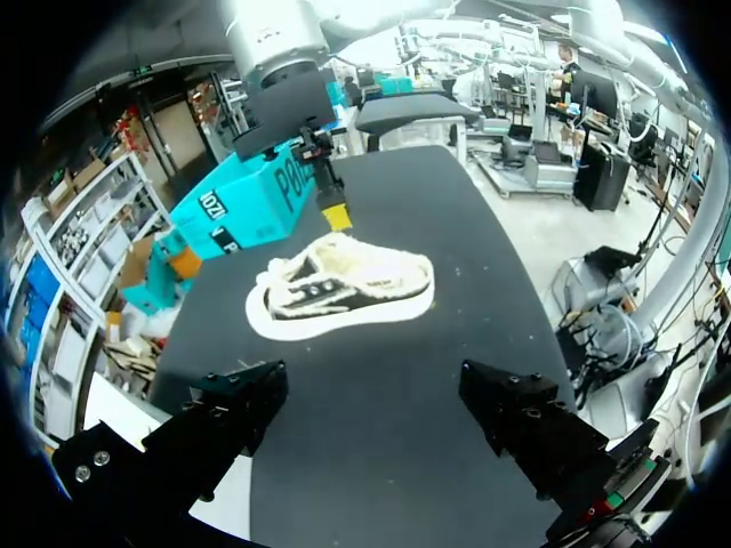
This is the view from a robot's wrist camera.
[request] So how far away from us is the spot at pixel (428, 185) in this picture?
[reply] Around 512 millimeters
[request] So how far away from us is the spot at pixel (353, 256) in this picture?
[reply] Around 289 millimeters
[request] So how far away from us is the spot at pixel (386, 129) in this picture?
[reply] Around 1135 millimeters
